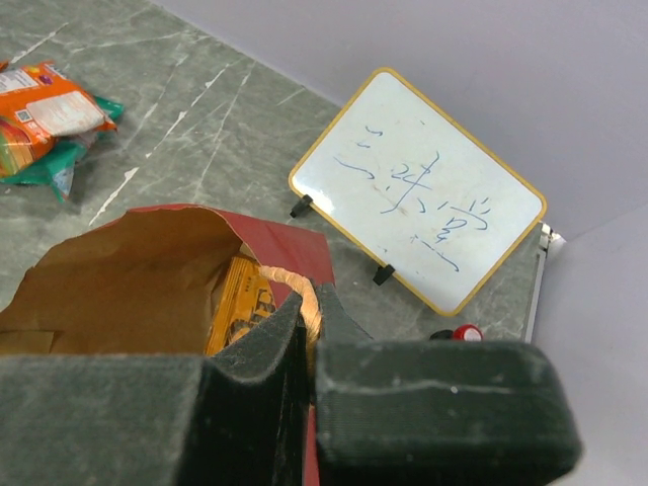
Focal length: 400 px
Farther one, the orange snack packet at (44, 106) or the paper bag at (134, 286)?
the orange snack packet
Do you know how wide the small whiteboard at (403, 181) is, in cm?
20.9 cm
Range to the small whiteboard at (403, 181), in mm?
538 mm
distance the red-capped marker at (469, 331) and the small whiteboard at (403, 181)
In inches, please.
8.3 in
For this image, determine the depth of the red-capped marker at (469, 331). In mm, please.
487 mm
